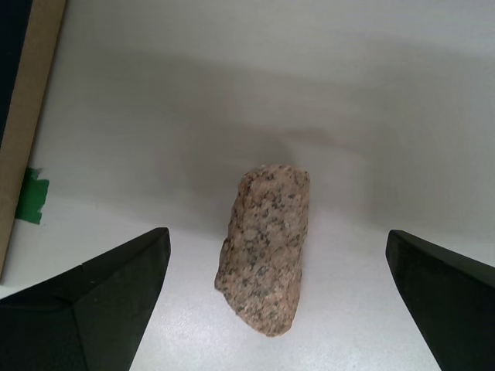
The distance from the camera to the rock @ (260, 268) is 10.3 cm.
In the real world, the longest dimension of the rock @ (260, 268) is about 5.7 cm.
